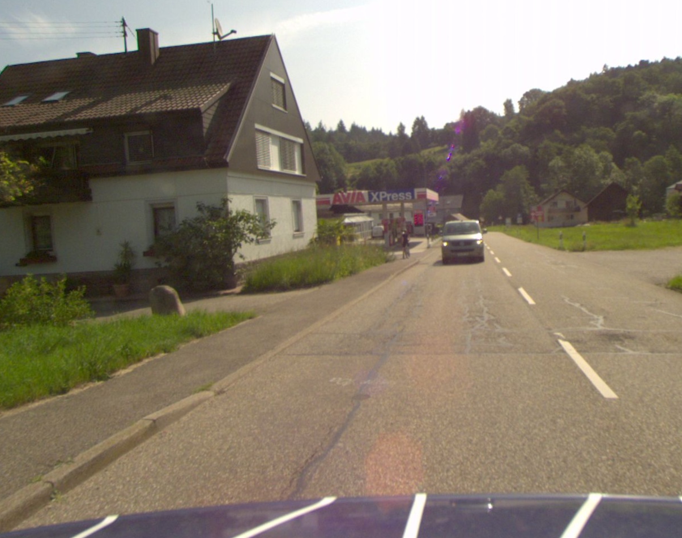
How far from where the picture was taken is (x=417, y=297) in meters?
12.9

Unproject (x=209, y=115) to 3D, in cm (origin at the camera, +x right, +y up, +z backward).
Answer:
(-460, 562, -1946)

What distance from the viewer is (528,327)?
27.7ft

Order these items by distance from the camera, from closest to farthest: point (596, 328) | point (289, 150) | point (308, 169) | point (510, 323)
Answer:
point (596, 328)
point (510, 323)
point (289, 150)
point (308, 169)

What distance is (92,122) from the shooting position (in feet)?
65.0

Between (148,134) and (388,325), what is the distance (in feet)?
46.4

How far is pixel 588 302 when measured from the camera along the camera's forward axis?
35.1ft

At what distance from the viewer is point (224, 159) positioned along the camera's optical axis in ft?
60.8

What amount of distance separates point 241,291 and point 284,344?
11.4 m

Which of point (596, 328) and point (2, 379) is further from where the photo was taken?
point (596, 328)

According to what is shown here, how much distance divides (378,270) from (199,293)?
22.5ft

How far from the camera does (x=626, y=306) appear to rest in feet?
32.8

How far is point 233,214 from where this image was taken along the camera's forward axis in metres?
19.2

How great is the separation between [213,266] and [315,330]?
438 inches

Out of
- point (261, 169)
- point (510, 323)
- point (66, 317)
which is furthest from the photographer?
point (261, 169)

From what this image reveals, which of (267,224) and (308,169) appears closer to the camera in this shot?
(267,224)

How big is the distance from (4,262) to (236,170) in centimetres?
1008

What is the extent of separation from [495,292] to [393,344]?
6138mm

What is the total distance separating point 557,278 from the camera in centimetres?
1539

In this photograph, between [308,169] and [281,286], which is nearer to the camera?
[281,286]

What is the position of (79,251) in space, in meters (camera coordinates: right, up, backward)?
(-9.48, 0.72, -21.04)

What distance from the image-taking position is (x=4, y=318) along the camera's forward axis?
10.9 m

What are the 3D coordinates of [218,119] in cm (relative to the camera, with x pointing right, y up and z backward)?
(-440, 560, -1986)
